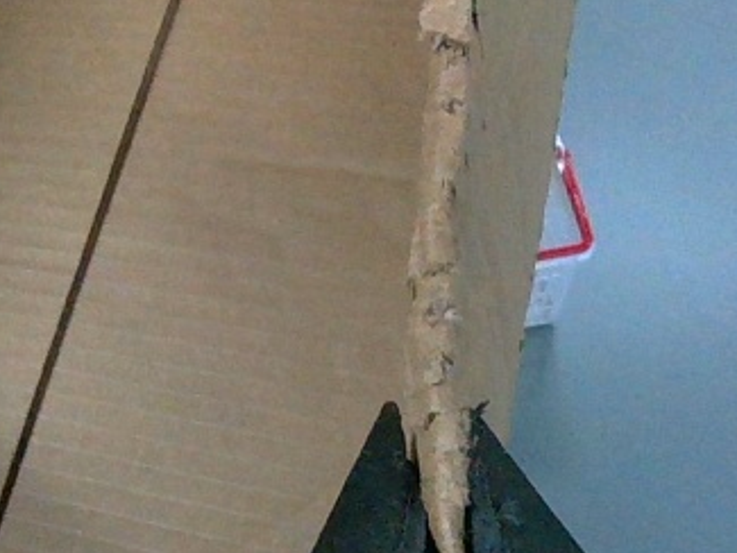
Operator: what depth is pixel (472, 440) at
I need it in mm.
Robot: Estimated at 87 millimeters.
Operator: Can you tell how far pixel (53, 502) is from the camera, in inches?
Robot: Close to 11.2 inches.
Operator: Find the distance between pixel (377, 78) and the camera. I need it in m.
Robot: The camera is 0.318 meters from pixel (377, 78).
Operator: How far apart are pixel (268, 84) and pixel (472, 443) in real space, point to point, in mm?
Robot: They're about 256 millimeters apart.
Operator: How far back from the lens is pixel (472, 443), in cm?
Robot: The camera is 8.7 centimeters from pixel (472, 443).
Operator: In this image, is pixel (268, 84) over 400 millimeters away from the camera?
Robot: nope
